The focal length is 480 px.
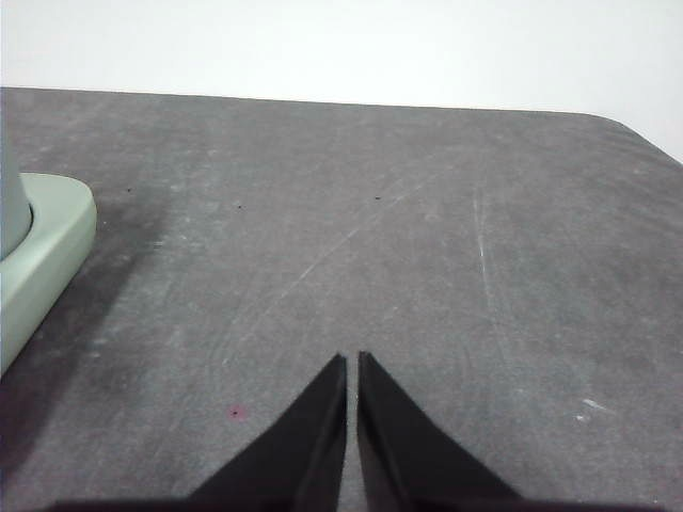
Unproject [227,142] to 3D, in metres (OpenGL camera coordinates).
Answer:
(-0.138, 0.127, -0.544)

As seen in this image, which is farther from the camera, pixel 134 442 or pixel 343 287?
pixel 343 287

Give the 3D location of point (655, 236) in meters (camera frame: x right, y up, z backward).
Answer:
(0.273, 0.016, -0.433)

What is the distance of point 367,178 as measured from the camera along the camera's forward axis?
0.493 meters

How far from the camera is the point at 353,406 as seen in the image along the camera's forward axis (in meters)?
0.253

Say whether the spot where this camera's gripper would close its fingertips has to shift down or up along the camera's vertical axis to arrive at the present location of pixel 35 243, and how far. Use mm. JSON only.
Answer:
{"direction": "up", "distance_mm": 35}

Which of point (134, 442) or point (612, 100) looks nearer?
point (134, 442)

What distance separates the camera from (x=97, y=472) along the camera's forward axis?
215 mm

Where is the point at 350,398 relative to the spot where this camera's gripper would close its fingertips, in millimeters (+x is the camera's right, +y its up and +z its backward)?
(-1, -48, -135)

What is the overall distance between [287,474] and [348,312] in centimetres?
24.6

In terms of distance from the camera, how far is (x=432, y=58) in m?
0.668

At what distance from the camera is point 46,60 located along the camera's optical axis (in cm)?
65.3

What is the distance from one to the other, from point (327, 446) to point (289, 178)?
16.26 inches

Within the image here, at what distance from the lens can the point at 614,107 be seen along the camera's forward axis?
71.1 cm

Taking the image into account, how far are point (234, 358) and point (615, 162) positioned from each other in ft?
1.695

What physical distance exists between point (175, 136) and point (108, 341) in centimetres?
33.2

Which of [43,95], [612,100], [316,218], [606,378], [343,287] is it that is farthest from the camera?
[612,100]

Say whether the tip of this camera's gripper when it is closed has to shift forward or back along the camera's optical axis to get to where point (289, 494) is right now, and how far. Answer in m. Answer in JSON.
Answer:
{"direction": "back", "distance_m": 0.056}

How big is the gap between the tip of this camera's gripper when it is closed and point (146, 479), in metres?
0.146

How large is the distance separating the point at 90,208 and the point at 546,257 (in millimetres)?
336

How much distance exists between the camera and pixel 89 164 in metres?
0.472

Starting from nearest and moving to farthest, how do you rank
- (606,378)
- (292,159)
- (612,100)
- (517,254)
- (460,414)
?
(460,414) < (606,378) < (517,254) < (292,159) < (612,100)

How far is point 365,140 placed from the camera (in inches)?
22.91

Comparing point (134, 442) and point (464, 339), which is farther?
point (464, 339)

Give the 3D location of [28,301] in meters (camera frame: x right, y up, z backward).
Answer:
(-0.160, -0.023, -0.241)

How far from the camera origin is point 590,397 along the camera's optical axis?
0.890 feet

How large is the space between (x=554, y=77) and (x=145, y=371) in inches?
26.05
